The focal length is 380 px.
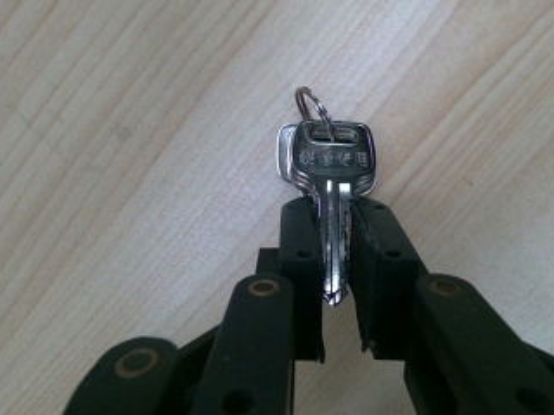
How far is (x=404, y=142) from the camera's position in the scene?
12.0 cm

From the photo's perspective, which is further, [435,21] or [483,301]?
[435,21]

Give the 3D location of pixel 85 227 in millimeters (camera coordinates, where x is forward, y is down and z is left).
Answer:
(136, 7, 68)

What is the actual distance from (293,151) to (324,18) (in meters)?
0.06

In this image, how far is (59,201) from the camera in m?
0.14

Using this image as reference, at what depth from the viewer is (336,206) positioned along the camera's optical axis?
96 millimetres

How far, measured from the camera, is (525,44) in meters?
0.11

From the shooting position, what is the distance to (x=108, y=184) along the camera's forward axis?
0.13 metres

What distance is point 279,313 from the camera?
0.214 ft

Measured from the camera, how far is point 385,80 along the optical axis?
0.396 ft

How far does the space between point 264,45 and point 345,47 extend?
0.03 meters

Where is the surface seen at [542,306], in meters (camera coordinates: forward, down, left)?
(0.115, 0.032, -0.085)

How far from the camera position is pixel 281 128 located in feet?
0.41

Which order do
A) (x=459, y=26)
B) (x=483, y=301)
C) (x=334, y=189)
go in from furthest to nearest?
(x=459, y=26) > (x=334, y=189) > (x=483, y=301)

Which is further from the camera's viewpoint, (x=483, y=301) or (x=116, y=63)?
(x=116, y=63)

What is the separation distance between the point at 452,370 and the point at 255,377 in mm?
30

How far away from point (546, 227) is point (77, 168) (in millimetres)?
159
